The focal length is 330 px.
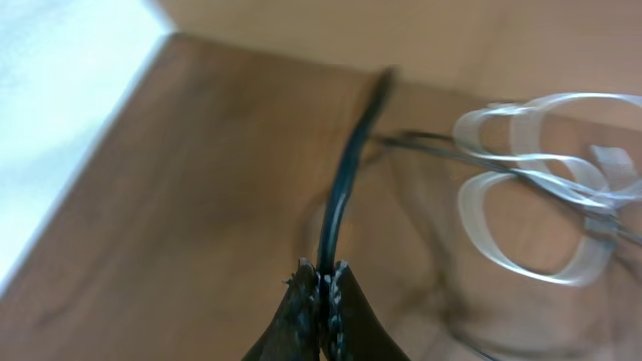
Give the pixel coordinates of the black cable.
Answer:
[339, 191]

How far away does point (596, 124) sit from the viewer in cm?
32.3

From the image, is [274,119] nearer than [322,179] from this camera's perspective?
No

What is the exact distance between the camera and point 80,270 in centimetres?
35.5

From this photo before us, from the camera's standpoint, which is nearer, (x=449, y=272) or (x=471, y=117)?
(x=449, y=272)

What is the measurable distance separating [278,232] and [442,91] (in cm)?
23.9

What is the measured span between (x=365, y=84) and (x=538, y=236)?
237 millimetres

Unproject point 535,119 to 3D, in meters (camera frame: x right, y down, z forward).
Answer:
(0.226, -0.062, 0.336)

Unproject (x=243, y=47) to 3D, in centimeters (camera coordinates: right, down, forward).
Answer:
(-10.1, -17.7, 43.6)

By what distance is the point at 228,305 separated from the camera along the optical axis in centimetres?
31.7

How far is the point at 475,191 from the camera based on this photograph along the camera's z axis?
320 millimetres

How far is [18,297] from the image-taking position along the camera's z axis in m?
0.355

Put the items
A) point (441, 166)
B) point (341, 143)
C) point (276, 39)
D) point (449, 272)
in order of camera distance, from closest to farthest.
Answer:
point (449, 272)
point (441, 166)
point (341, 143)
point (276, 39)

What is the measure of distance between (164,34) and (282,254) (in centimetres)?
35.9

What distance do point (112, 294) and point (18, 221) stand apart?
0.449 ft

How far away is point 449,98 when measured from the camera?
36.1cm

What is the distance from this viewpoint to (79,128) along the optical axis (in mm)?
388

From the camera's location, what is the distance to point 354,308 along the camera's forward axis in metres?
0.068
